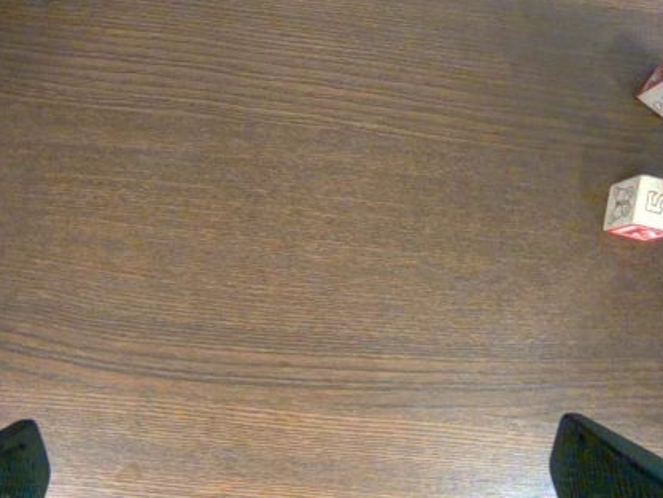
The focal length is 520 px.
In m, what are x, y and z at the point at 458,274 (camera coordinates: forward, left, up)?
(0.327, -0.079, -0.016)

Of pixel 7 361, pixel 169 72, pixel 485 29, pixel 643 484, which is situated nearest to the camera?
pixel 643 484

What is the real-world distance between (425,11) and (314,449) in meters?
0.29

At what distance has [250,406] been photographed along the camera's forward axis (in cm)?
30.3

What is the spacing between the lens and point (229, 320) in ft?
1.01

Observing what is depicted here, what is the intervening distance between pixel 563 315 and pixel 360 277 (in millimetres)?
131

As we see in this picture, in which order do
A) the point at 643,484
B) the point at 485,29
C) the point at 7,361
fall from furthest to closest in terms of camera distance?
the point at 485,29, the point at 7,361, the point at 643,484

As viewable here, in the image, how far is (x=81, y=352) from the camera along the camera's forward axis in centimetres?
29.7

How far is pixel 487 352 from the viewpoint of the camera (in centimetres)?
32.3

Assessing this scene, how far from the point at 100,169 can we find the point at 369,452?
9.37 inches

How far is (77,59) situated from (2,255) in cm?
13.1

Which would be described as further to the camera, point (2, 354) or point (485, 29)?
point (485, 29)

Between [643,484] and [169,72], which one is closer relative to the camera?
[643,484]

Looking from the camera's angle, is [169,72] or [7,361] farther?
[169,72]

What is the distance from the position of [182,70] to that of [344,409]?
23.4cm

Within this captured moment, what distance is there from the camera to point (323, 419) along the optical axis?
30.7 centimetres

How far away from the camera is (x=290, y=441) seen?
303 millimetres

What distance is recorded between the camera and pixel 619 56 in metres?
0.36

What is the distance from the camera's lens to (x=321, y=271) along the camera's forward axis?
0.32 metres

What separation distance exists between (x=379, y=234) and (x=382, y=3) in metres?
0.15

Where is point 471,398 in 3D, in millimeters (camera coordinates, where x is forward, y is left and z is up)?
(318, -85, -92)

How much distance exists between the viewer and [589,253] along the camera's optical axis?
338 millimetres

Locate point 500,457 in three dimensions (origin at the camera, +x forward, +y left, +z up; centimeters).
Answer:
(31.5, -10.2, -12.7)
